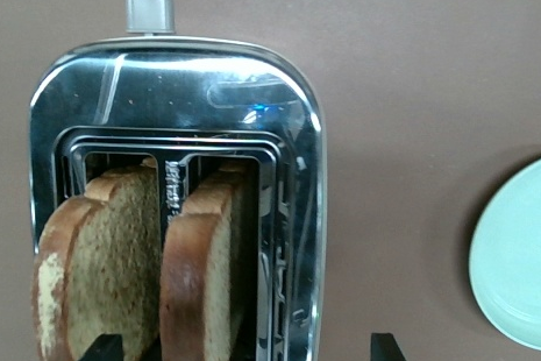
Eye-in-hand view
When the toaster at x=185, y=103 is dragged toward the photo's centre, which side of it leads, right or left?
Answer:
Right.
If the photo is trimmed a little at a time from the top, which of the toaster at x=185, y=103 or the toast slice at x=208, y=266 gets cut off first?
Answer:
The toaster.
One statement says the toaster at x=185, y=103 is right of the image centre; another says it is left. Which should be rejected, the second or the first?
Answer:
The first.
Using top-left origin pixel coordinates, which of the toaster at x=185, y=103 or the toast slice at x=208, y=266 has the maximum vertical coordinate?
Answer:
The toast slice.
